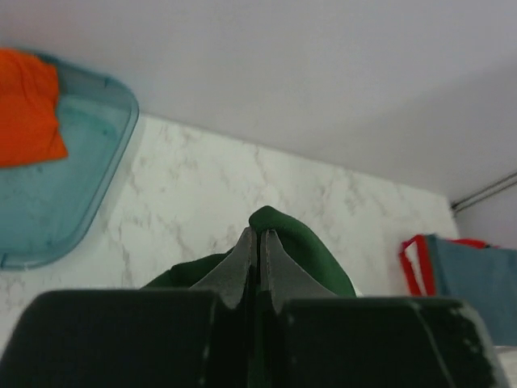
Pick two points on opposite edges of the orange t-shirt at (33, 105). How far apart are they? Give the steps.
Physical span ~ 17.9 cm
Edge pixels: (33, 56), (33, 162)
Apparent span = 162 - 56 = 106 px
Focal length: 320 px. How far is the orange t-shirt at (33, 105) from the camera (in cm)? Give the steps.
Distance = focal length * physical span / apparent span = 320 * 17.9 / 106 = 54.0 cm
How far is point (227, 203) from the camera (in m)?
0.649
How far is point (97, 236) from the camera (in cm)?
52.3
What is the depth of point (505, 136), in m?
0.715
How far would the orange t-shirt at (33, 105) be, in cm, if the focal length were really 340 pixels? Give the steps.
Distance = focal length * physical span / apparent span = 340 * 17.9 / 106 = 57.4 cm
